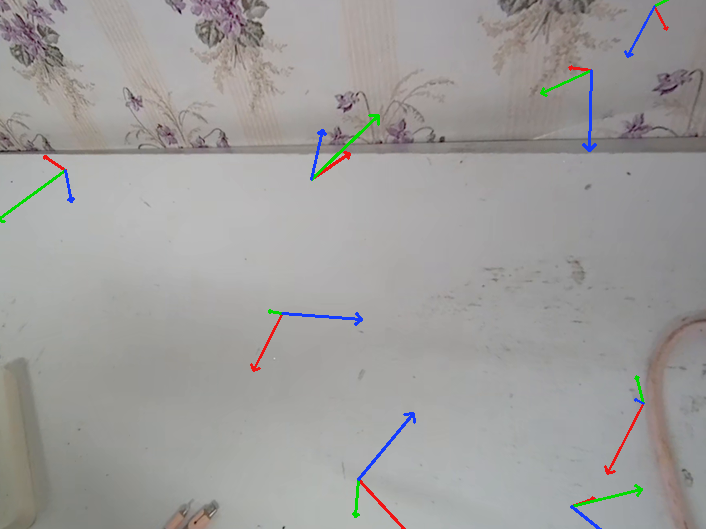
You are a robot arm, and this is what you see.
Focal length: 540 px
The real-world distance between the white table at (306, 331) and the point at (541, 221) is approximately 7.2 inches.
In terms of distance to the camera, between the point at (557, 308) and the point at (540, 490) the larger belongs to the point at (557, 308).
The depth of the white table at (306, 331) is 16.1 inches.
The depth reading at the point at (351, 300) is 16.4 inches.
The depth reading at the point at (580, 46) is 17.1 inches.
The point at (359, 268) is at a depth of 16.9 inches.
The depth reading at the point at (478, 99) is 18.7 inches.
